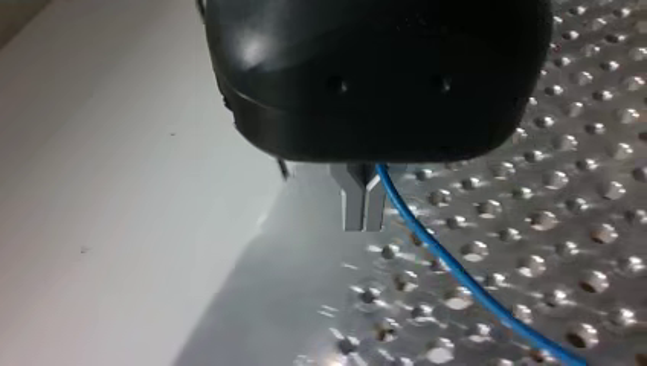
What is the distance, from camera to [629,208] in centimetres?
17.1

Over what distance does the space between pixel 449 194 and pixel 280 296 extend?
0.081m

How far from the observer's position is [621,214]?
171 millimetres

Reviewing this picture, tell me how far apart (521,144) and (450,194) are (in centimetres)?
3.9

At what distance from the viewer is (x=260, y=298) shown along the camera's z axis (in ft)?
0.610

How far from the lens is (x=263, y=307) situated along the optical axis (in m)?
0.184

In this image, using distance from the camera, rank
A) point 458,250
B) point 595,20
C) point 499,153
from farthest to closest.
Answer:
point 595,20 > point 499,153 > point 458,250

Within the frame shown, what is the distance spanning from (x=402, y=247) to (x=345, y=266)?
2.4 centimetres

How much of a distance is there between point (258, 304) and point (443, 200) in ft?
0.284

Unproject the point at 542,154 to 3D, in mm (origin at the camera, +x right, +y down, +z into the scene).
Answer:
(89, -18, 194)

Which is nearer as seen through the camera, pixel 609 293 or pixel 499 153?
pixel 609 293

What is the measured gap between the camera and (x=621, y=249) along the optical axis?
0.163m

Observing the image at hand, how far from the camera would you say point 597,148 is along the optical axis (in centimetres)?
18.9

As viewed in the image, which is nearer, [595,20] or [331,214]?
[331,214]

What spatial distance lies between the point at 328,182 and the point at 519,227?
0.083 metres

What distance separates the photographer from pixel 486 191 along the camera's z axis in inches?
7.49

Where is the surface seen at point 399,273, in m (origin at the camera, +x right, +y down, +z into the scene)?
(0.027, 0.029, 0.178)

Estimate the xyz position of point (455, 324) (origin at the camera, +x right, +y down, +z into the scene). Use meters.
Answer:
(0.044, 0.044, 0.162)

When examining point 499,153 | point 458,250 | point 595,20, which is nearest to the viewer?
point 458,250

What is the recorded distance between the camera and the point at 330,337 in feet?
0.557

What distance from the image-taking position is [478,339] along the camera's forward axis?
6.20 inches

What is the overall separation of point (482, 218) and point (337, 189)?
0.064m
